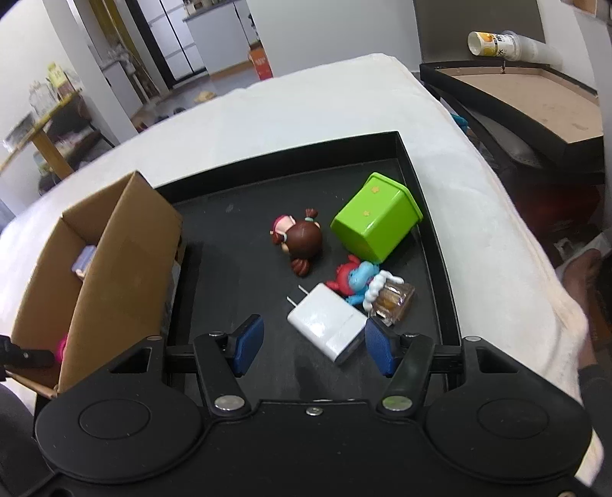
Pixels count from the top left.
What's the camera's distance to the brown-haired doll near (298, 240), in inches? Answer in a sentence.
Judging by eye, the brown-haired doll near (298, 240) is 8.6 inches from the camera.
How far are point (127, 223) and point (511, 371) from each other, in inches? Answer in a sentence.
The real-world distance between point (127, 223) and point (511, 371) is approximately 9.9 inches.
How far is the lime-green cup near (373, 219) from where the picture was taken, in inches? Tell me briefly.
The depth of the lime-green cup near (373, 219) is 7.3 inches.
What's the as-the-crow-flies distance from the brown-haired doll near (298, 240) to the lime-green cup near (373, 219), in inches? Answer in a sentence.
The real-world distance between the brown-haired doll near (298, 240) and the lime-green cup near (373, 219) is approximately 2.4 inches.
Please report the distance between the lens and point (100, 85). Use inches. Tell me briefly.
From the lens, point (100, 85) is about 47.7 inches away.
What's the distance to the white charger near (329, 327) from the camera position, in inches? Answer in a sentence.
Seen from the camera, the white charger near (329, 327) lies at a depth of 6.9 inches.
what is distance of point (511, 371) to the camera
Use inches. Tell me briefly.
Point (511, 371) has a depth from the camera of 2.5 inches.
